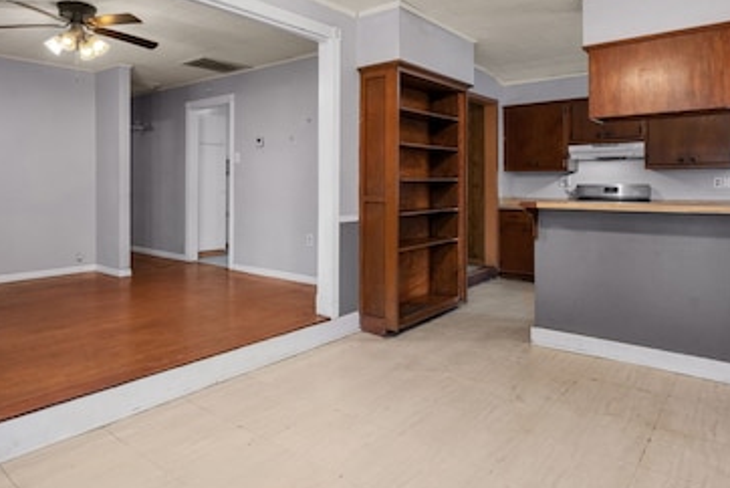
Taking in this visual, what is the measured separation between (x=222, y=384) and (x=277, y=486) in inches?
44.0

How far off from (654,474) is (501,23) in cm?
352

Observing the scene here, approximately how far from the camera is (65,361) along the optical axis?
2.95 meters

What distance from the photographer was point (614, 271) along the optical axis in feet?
12.1

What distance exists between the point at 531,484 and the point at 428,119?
3360 millimetres

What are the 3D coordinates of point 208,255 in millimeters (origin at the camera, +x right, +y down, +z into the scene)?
(-2334, 123, 7279)

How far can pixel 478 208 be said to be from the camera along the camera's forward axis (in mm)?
6831

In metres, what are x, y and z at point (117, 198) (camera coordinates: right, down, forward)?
(-2.92, -0.56, 5.64)

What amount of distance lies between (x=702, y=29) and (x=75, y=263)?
6.46m

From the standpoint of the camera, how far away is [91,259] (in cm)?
599

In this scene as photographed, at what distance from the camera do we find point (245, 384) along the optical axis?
10.2ft

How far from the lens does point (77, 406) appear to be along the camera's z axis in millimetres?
2473

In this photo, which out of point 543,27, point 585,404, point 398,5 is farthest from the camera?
point 543,27

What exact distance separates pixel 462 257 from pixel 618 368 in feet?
5.78

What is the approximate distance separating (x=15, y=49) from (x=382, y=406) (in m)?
5.11

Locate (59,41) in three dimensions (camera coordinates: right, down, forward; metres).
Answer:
(-2.56, -1.70, 3.81)

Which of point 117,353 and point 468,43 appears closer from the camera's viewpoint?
point 117,353

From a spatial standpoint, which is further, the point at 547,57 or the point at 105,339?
the point at 547,57

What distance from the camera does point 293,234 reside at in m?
5.67

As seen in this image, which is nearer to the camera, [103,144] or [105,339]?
[105,339]

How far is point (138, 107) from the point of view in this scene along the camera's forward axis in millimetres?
7290

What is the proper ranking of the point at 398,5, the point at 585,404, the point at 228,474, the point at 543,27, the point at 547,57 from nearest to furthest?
the point at 228,474 → the point at 585,404 → the point at 398,5 → the point at 543,27 → the point at 547,57

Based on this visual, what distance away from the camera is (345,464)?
2.28m
